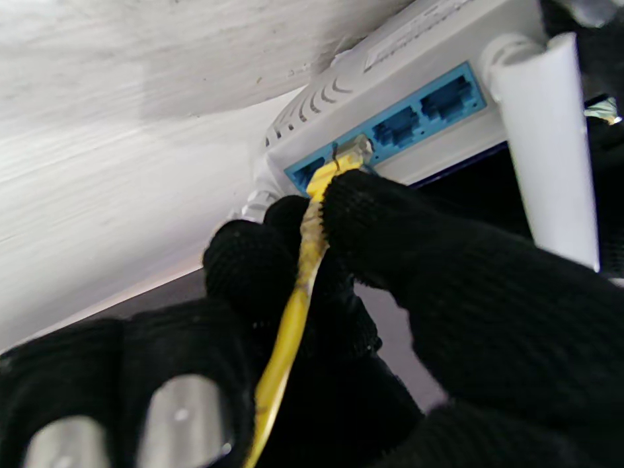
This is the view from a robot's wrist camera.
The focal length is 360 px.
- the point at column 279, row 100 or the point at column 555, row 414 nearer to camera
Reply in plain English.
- Pretty sure it's the point at column 555, row 414.
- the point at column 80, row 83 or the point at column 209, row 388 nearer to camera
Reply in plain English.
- Pretty sure it's the point at column 209, row 388.
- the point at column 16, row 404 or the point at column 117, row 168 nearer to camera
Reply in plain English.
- Pretty sure it's the point at column 16, row 404.
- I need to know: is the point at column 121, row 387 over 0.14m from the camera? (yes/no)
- No
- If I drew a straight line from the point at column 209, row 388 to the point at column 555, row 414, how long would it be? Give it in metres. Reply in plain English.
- Looks like 0.05m.
